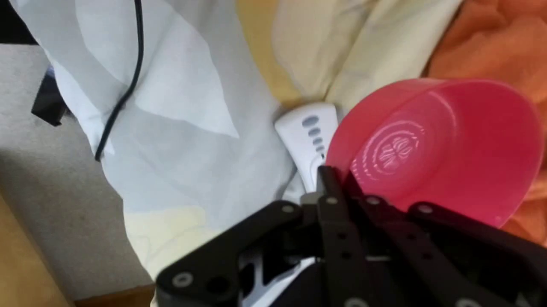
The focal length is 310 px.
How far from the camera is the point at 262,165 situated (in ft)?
1.076

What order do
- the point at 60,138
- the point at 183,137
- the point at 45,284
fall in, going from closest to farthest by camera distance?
the point at 183,137, the point at 60,138, the point at 45,284

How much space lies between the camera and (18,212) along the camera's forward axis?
111.4 cm

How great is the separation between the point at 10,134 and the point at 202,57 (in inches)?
43.01

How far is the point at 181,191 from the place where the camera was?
1.084ft

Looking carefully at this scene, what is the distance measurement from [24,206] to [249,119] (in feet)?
3.894

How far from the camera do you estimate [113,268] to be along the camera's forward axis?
1.207 m

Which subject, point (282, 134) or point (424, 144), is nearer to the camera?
point (424, 144)

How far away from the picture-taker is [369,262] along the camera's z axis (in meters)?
0.094

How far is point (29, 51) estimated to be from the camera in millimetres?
946

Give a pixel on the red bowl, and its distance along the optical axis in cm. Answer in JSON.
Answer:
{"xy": [478, 141], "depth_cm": 18.6}

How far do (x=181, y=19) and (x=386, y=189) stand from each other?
0.701ft

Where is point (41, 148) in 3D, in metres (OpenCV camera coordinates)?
(-0.769, -0.017, 1.046)

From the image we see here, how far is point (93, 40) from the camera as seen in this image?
278 mm

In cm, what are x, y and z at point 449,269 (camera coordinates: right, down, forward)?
(4.6, 3.0, 8.1)

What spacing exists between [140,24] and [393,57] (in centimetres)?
22.0

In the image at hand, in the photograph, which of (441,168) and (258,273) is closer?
(258,273)

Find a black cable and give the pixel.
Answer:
(140, 46)

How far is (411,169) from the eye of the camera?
211mm
